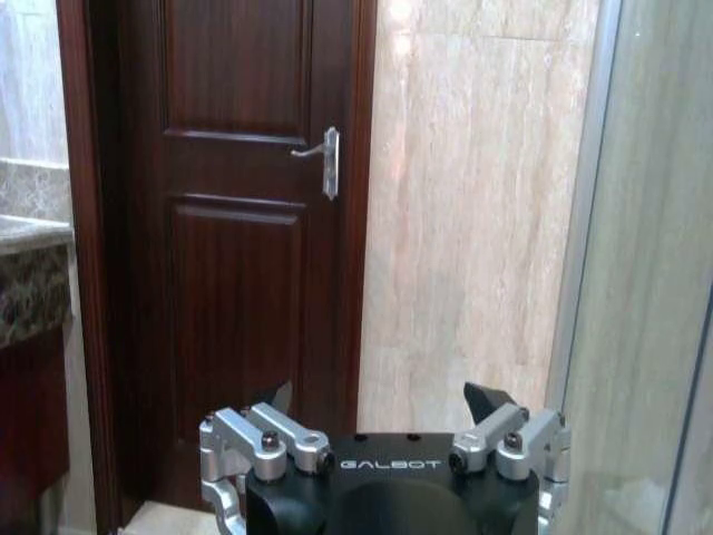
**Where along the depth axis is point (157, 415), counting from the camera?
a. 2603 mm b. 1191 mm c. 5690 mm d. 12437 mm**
b

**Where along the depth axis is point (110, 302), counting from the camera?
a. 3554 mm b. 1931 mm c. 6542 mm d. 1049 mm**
d

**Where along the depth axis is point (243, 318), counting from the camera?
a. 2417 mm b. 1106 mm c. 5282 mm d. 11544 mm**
b

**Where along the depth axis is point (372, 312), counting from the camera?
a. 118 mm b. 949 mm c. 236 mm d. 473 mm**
b

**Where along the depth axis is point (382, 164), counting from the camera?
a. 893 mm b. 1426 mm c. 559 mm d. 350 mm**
a

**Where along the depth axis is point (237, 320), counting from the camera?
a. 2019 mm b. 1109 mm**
b

